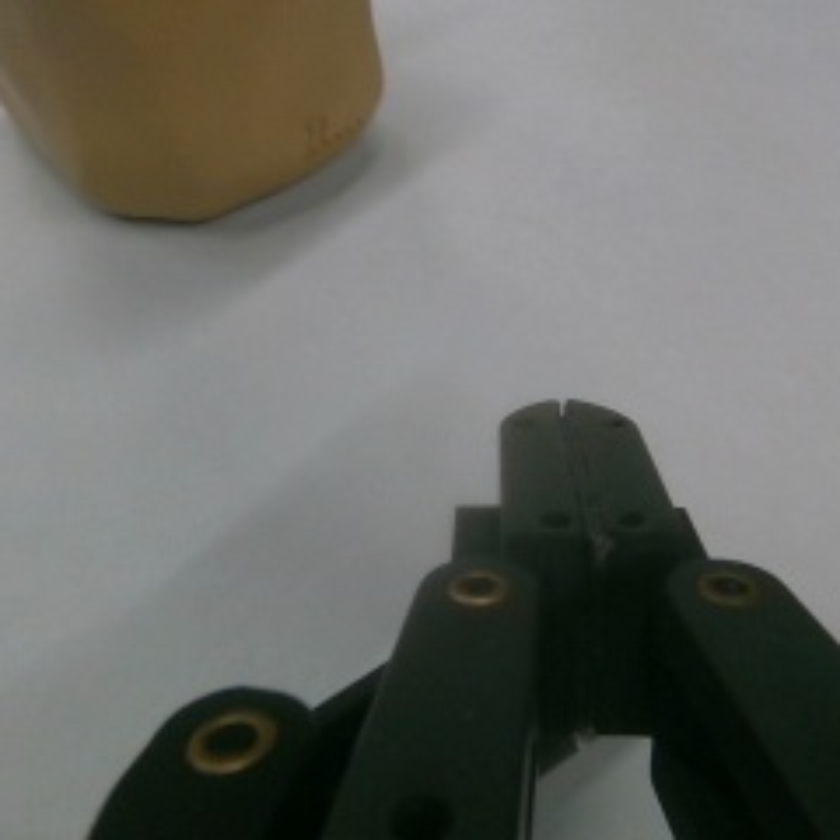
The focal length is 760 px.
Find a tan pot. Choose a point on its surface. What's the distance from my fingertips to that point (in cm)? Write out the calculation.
Where the fingertips would meet: pixel (556, 464), depth ~ 11.2 cm
Tan pot: pixel (183, 99), depth ~ 13.8 cm
Ahead = object depth - fingertip depth = 13.8 - 11.2 = 2.6 cm
Right of the fingertips ~ -6.5 cm
Down from the fingertips ~ -6.5 cm
Distance = sqrt(ahead**2 + right**2 + down**2) = sqrt(2.6**2 + (-6.5)**2 + (-6.5)**2) = 9.6 cm
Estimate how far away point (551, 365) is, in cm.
16.6
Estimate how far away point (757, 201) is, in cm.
21.5
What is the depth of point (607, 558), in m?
0.08
